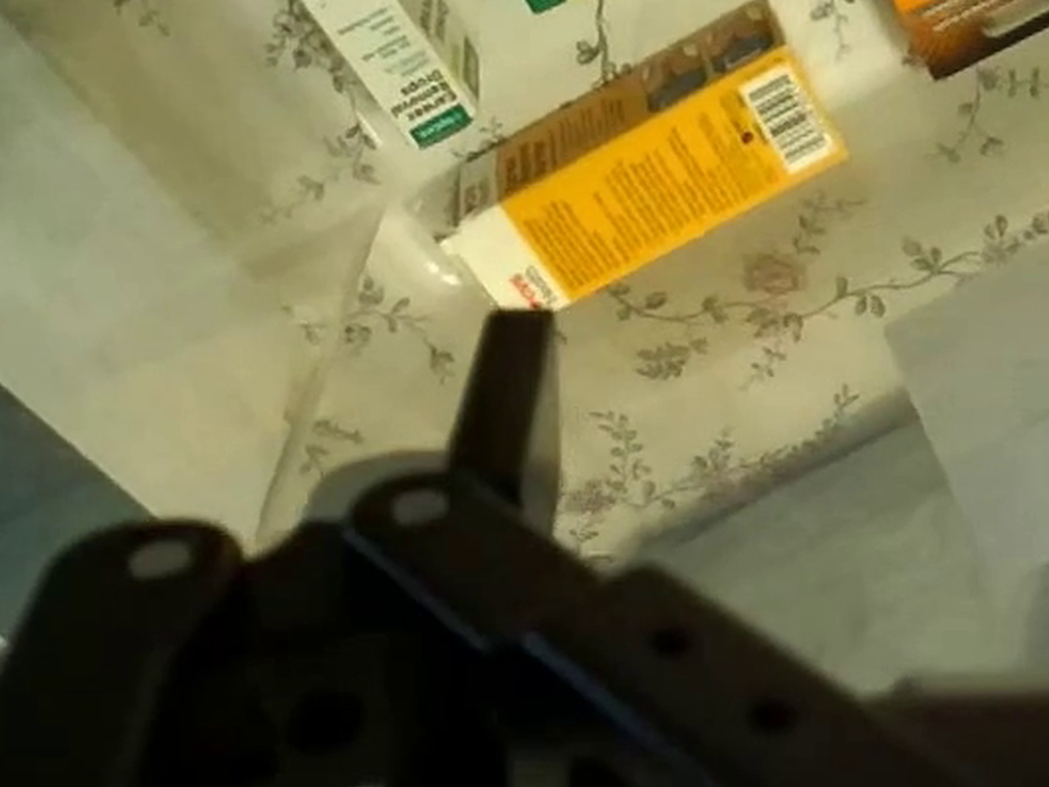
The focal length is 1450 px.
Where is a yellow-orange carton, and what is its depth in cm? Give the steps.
Position in the image: (675, 173)
Edge pixels: (467, 264), (806, 75)
Apparent size = √((806 - 467)² + (264 - 75)²) = 388 px
Real size ≈ 13.4 cm
Depth = focal length × real size / apparent size = 1450 × 13.4 / 388 = 50.1 cm
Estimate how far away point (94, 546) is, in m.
0.108
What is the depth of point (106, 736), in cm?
9.0
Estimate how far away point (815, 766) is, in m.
0.080
